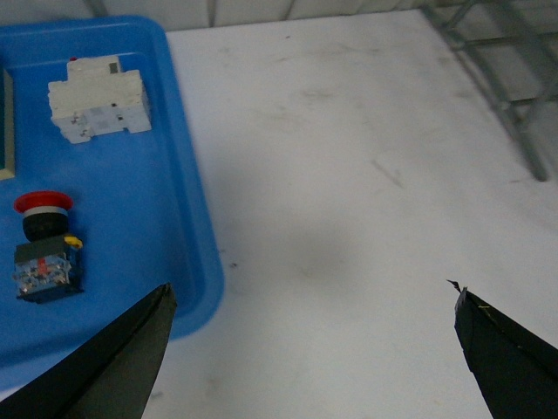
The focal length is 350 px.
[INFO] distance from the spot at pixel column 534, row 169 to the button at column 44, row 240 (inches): 18
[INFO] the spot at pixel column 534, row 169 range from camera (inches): 15
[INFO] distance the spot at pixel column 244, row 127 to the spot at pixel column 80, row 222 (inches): 7
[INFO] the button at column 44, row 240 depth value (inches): 10
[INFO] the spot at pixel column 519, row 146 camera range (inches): 15
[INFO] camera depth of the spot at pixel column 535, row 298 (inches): 12
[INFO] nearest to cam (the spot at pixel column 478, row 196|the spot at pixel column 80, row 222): spot at pixel column 80, row 222
